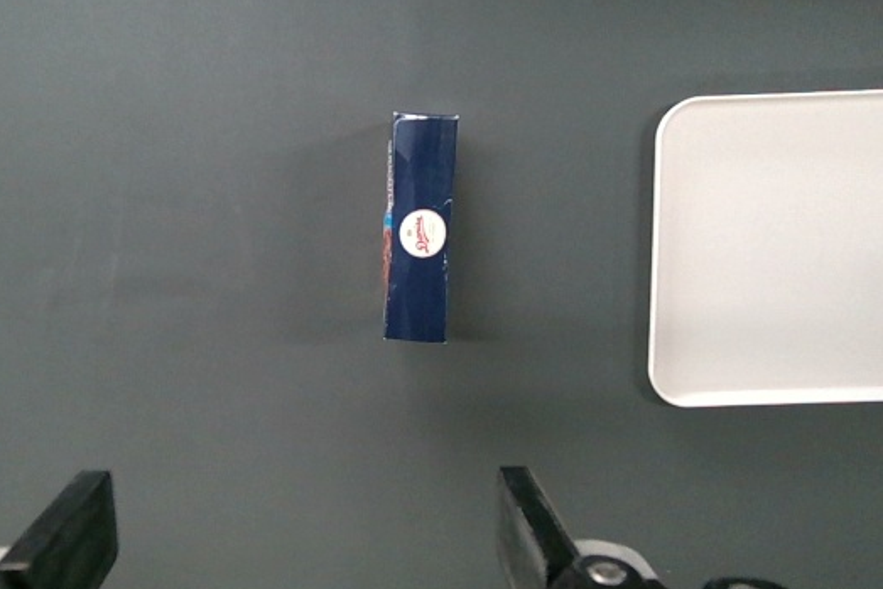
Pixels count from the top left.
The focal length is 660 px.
Question: How much jaw opening does the cookie box require?
Answer: About 43 mm across.

Question: Measure the straight-line distance from the tray at (772, 250) to the cookie box at (419, 228).
Answer: About 328 mm apart.

Question: For the tray and the cookie box, which is farther from the camera?
Answer: The tray, it's more distant.

Question: How long does the cookie box measure from end to end?
Answer: I'd say 152 mm.

